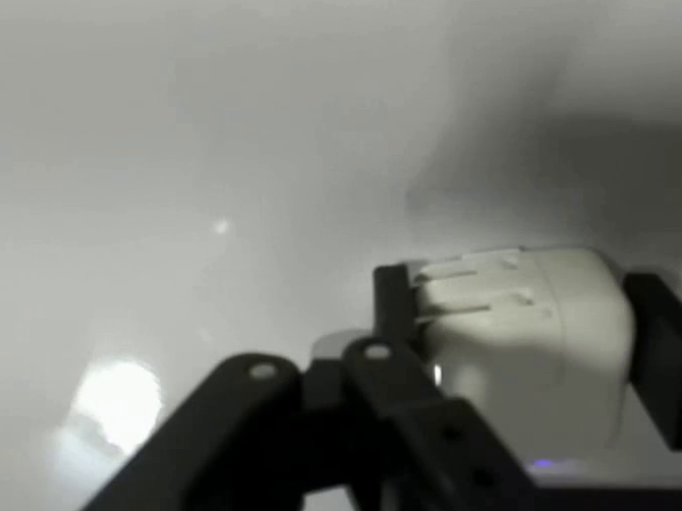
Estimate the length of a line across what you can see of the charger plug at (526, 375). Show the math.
Physical size ≈ 4.5 cm
Endpoints: (522, 249), (530, 457)
Size in the image = sqrt((530 - 522)^2 + (457 - 249)^2) = 208 px
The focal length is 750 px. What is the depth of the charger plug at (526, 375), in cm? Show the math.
Depth = focal length * physical size / size in the image = 750 * 4.5 / 208 = 16.2 cm
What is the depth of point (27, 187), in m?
0.169
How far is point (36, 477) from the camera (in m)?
0.223
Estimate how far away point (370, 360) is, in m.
0.122
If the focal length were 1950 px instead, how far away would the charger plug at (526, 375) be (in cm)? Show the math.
Depth = focal length * physical size / size in the image = 1950 * 4.5 / 208 = 42.2 cm
